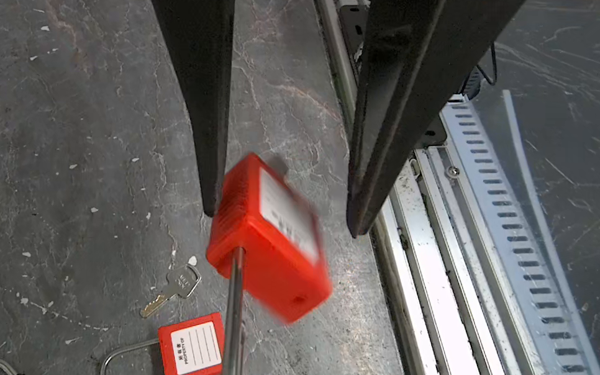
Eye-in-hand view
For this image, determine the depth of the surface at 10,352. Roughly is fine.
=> 26 cm
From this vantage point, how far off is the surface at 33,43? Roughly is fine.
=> 43 cm
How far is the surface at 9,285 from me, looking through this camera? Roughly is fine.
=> 29 cm
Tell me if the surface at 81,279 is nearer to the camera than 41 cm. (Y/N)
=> Y
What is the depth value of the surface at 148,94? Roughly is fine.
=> 41 cm
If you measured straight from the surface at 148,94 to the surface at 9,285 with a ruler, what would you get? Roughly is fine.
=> 21 cm
